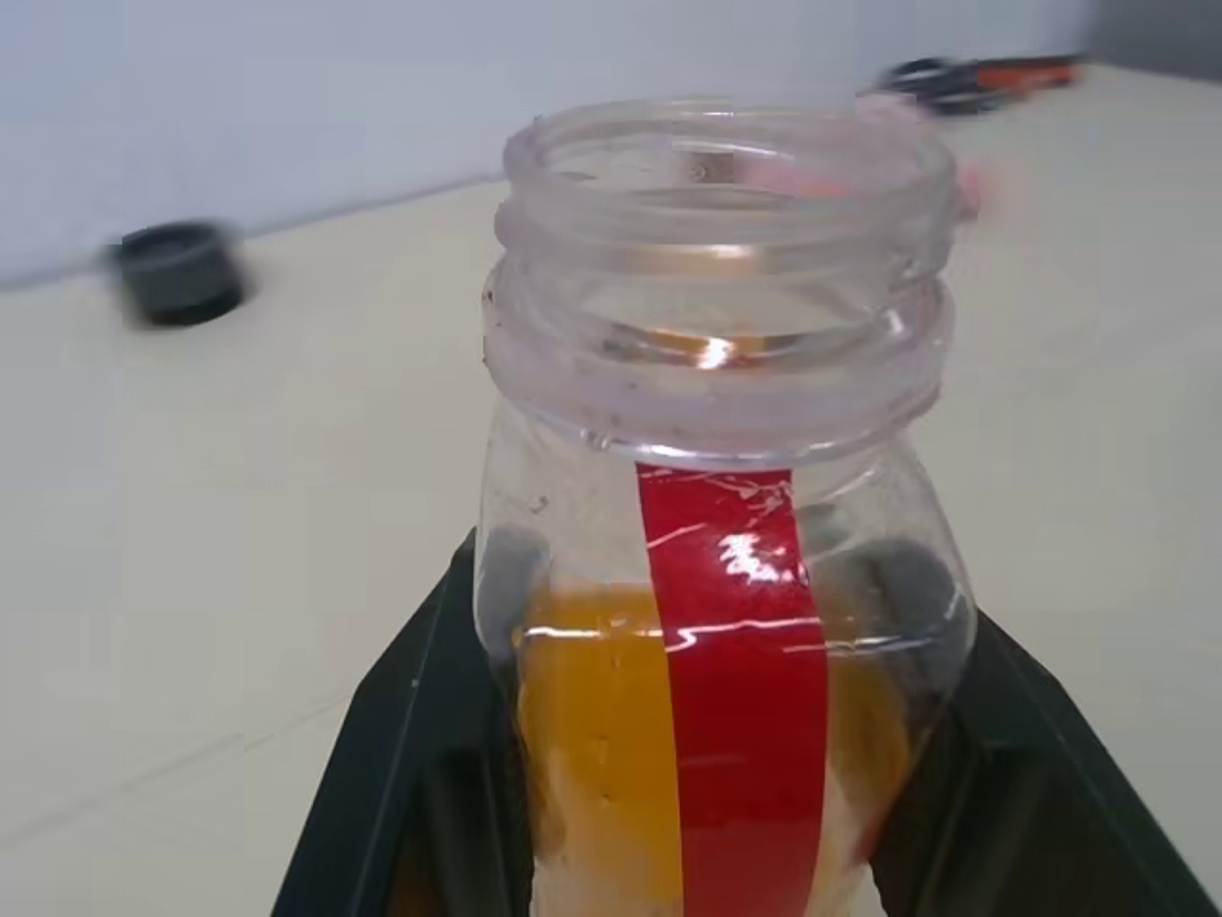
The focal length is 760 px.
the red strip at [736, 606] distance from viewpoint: 5.9 centimeters.
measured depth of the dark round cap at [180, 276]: 37.9 centimeters.
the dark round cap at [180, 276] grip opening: 5.3 centimeters.
